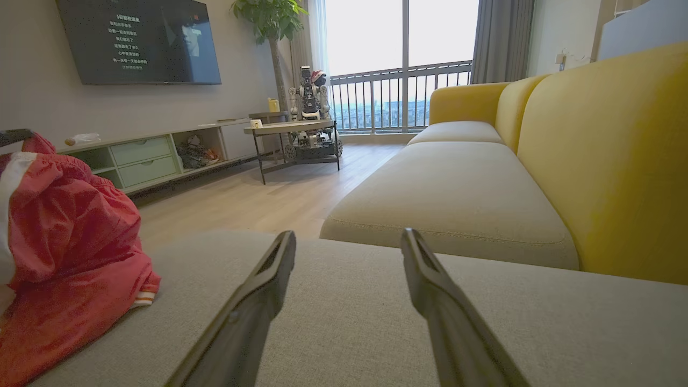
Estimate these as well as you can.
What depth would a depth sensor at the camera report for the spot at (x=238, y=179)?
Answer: 2.53 metres.
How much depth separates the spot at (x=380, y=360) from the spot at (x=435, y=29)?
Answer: 3.06 metres.
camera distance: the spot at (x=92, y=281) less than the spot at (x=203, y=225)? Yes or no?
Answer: Yes.
